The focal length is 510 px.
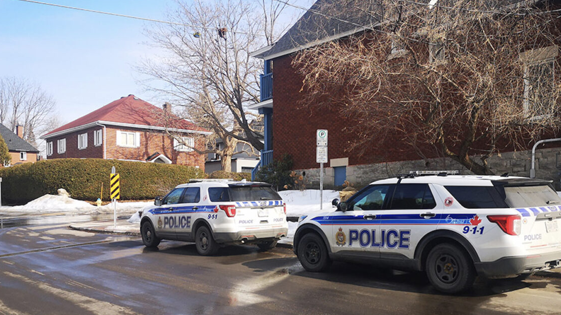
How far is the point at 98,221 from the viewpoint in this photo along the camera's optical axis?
72.3 feet

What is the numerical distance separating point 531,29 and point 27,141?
2945 inches

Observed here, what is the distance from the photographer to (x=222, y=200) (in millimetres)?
11089

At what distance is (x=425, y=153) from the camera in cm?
1741

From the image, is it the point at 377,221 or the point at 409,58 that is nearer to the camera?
the point at 377,221

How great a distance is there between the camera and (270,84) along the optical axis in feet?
82.2

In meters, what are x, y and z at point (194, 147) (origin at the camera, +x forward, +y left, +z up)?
(46.88, 7.88, 0.93)

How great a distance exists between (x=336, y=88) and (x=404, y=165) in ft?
12.7

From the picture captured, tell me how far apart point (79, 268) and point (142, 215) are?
380 cm

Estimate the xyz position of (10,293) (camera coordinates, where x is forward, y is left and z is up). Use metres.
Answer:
(7.57, 4.02, -2.03)

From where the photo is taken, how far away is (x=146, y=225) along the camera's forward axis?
1321 centimetres

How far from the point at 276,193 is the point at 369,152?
28.7 ft

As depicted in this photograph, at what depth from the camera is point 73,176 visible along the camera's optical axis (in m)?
35.1

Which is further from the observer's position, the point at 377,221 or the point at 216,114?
the point at 216,114

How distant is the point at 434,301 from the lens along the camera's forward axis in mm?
6680

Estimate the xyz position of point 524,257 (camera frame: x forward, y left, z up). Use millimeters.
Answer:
(6531, -3127, -1285)

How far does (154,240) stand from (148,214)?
73 centimetres

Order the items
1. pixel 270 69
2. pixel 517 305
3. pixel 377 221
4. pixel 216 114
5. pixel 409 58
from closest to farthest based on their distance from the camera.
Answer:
pixel 517 305 < pixel 377 221 < pixel 409 58 < pixel 270 69 < pixel 216 114

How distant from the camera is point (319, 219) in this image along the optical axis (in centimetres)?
889

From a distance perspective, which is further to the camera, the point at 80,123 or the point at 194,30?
the point at 80,123

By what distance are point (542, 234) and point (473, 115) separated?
722 centimetres

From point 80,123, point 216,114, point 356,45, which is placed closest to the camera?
point 356,45

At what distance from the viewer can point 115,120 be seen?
43.7m
